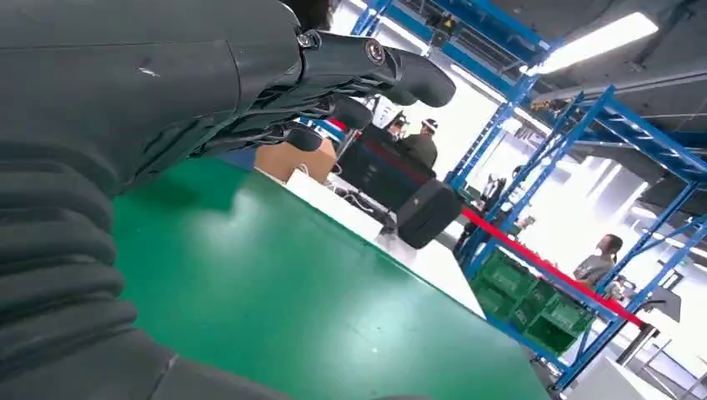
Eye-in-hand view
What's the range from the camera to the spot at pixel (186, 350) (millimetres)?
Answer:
320 mm
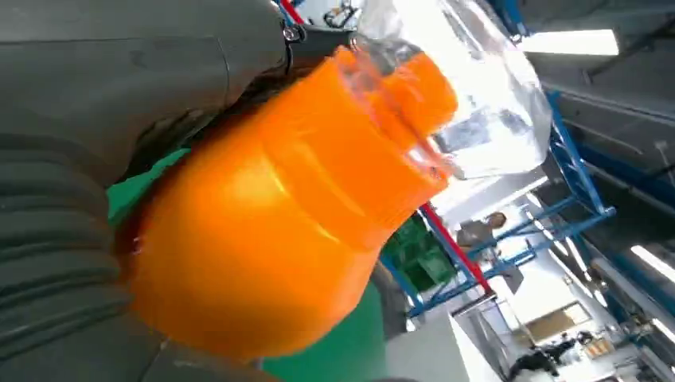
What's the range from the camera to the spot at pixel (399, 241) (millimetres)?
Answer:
2952 mm
